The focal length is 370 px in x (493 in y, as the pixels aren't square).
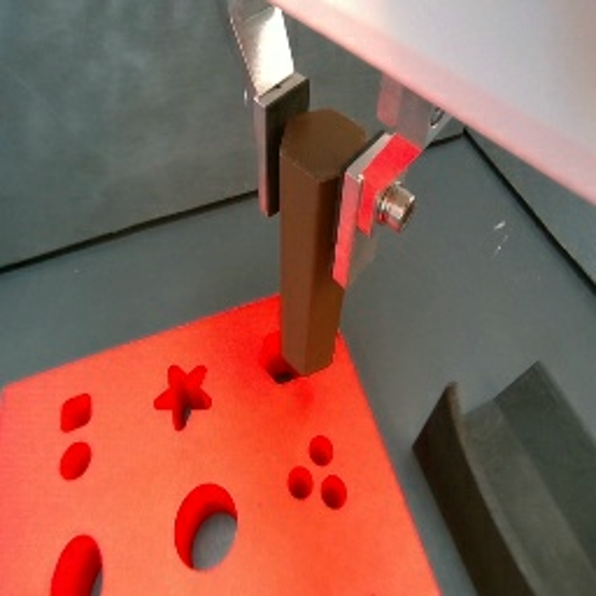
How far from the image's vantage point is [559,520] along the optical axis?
0.819 ft

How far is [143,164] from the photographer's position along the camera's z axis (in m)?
0.368

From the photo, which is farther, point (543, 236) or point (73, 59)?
point (543, 236)

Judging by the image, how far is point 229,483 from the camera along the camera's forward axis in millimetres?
215

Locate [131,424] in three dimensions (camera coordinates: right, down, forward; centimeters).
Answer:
(-10.1, 5.9, 23.1)

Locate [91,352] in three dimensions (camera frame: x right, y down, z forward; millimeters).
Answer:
(-171, 34, 312)

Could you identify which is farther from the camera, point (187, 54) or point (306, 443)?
point (187, 54)

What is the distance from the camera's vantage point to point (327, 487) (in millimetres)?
225

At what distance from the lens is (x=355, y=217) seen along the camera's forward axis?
11.7 cm

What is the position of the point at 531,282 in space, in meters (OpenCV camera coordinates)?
(0.239, -0.013, 0.358)

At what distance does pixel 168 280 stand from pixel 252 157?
13.6 centimetres

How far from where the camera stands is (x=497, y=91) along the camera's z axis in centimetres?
6.2

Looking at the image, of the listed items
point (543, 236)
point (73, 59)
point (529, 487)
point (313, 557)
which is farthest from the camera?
point (543, 236)

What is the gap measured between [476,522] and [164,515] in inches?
7.29

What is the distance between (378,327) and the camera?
0.330 metres

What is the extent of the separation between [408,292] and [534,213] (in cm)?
17.5

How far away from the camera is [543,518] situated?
0.250m

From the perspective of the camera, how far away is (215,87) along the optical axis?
37.7cm

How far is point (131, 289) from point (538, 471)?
1.170 ft

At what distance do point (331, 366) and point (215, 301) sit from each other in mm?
136

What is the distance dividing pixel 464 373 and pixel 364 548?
0.163 metres

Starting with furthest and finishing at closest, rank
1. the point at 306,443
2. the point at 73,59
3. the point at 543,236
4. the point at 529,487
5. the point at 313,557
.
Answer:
1. the point at 543,236
2. the point at 73,59
3. the point at 529,487
4. the point at 306,443
5. the point at 313,557

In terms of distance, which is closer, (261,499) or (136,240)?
(261,499)
